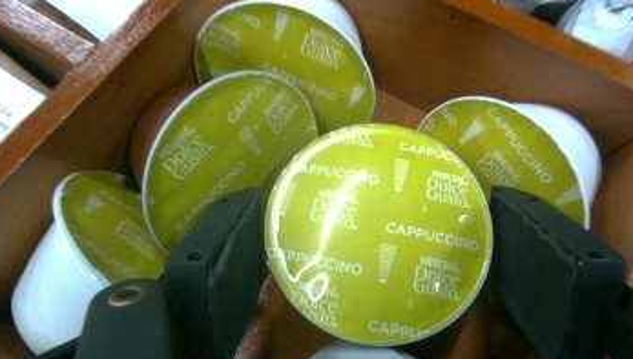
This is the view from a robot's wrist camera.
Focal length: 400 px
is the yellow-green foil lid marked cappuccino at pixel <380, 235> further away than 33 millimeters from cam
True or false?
true
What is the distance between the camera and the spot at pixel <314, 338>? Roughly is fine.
11 centimeters
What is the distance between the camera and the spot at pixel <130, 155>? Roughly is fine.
11 centimeters
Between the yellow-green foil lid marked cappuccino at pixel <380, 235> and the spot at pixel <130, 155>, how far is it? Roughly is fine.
7 centimeters
